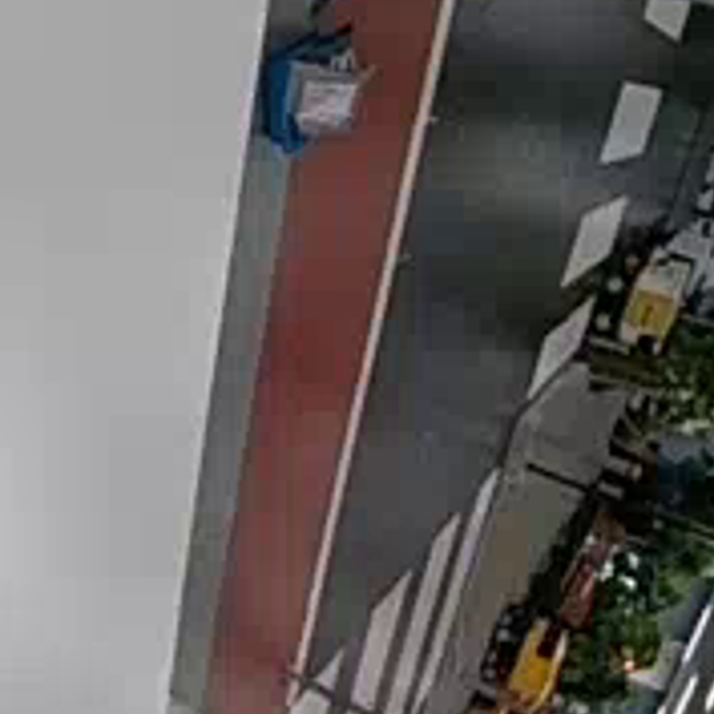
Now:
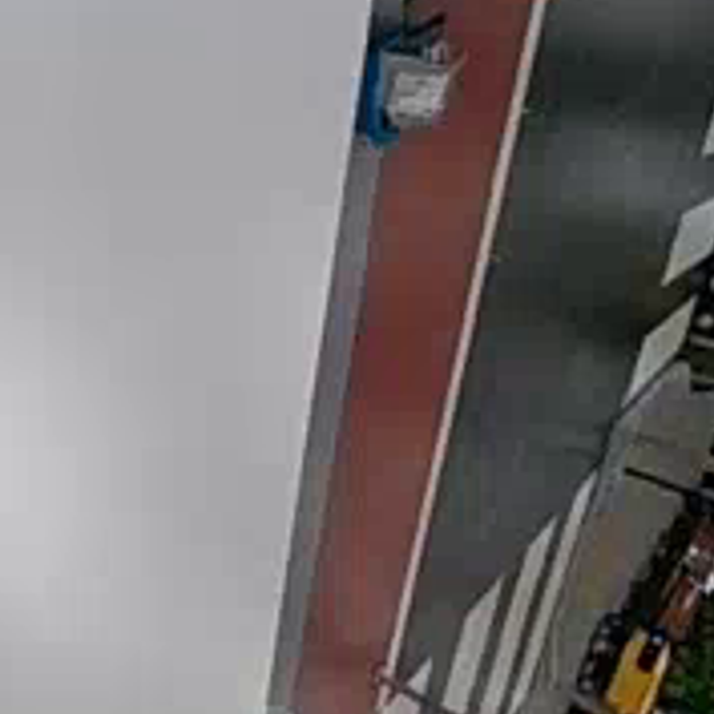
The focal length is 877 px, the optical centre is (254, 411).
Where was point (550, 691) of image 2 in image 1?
[454, 682]
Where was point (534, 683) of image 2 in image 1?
[439, 675]
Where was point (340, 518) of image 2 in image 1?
[251, 517]
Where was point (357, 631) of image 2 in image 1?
[267, 627]
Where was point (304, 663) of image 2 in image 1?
[214, 661]
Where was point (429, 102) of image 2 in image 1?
[338, 110]
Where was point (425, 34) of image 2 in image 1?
[333, 43]
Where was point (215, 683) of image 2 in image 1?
[111, 705]
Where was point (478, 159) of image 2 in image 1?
[385, 164]
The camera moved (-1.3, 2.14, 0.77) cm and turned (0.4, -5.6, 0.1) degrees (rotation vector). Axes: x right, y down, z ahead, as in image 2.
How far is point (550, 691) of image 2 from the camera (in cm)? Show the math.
Same point in image 1: (454, 682)
Lens distortion: small
Without the rotation = (454, 682) rotated by (-0.4, 5.6, -0.1) degrees = (548, 696)
Parallax in y = 696 - 691 = 5 px, too small to triangulate
Depth by eye: about 755.7 cm
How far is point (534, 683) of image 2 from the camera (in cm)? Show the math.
Same point in image 1: (439, 675)
Lens distortion: small
Without the rotation = (439, 675) rotated by (-0.4, 5.6, -0.1) degrees = (532, 688)
Parallax in y = 688 - 683 = 5 px, too small to triangulate
Depth by eye: about 684.0 cm
